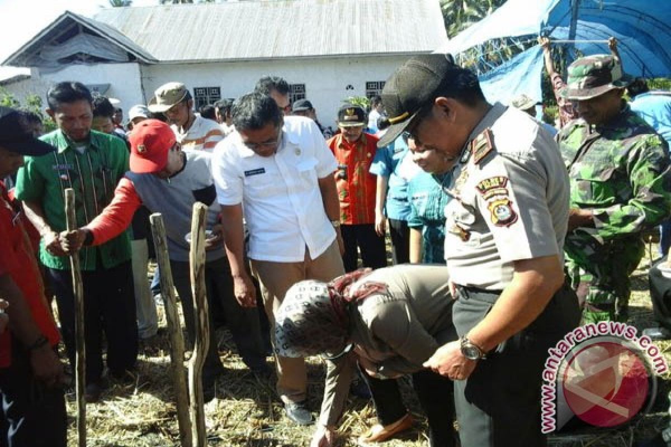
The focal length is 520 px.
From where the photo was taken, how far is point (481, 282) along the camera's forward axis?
1.67 m

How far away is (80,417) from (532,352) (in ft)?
7.71

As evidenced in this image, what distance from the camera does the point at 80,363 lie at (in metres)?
2.81

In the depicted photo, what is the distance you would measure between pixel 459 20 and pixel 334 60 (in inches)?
829

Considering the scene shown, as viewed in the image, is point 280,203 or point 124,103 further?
point 124,103

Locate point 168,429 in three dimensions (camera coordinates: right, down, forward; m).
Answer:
(-1.04, 1.28, 3.24)

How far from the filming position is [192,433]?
254cm

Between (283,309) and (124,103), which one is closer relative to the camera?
(283,309)

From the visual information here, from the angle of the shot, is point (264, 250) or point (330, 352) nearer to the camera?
point (330, 352)

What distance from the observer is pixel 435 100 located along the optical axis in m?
1.60

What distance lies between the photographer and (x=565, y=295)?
1.76 meters

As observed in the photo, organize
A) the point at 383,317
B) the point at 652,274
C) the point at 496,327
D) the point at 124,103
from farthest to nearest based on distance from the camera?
the point at 124,103
the point at 652,274
the point at 383,317
the point at 496,327

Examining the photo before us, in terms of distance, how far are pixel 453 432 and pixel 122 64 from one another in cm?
2155

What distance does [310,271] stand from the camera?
320 centimetres

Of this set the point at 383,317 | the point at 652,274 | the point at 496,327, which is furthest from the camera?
the point at 652,274

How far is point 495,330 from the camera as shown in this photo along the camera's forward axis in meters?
1.55

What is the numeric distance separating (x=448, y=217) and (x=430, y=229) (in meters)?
1.55

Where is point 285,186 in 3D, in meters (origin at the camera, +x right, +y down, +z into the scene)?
(-0.29, -0.21, 3.02)

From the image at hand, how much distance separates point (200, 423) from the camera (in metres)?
2.25

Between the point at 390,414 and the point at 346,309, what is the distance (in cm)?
109

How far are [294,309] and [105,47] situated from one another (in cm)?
2210

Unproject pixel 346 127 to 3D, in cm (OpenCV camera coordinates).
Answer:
(10, -87, 473)

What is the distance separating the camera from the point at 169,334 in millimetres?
2225
